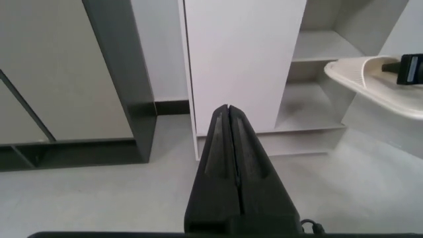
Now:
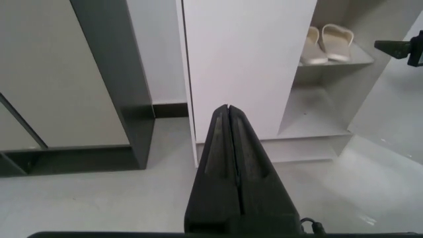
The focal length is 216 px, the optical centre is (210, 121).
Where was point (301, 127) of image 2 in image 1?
[296, 121]
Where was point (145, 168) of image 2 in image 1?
[147, 161]
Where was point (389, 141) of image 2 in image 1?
[380, 133]
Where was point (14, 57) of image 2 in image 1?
[28, 54]
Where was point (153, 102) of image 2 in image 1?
[155, 100]
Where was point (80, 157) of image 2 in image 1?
[85, 151]
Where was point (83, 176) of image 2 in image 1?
[89, 170]
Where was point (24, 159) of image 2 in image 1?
[33, 153]
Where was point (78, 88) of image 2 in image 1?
[87, 83]
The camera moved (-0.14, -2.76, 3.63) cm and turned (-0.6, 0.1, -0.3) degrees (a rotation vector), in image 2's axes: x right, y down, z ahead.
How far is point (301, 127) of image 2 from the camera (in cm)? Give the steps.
Same point in image 1: (296, 121)
Lens distortion: small
Corrected for the turn = (296, 121) rotated by (0.6, -0.1, 0.3) degrees = (296, 119)
Shift in y = 119 - 127 = -8 px, too small to triangulate
Depth ≈ 73.7 cm
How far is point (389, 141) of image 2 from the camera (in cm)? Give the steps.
Same point in image 1: (380, 133)
Lens distortion: too large to triangulate
Depth ≈ 64.0 cm
